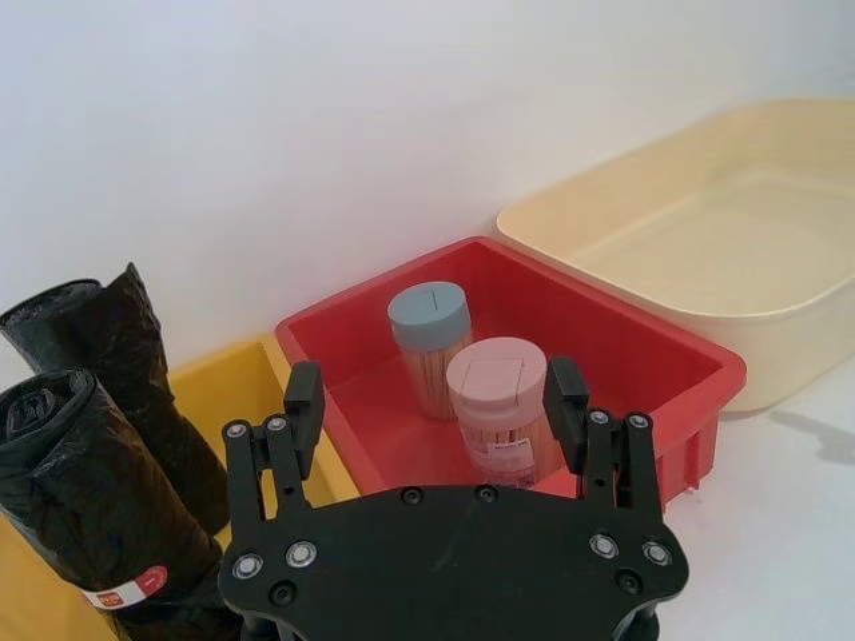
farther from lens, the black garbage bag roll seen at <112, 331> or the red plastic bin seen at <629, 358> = The red plastic bin
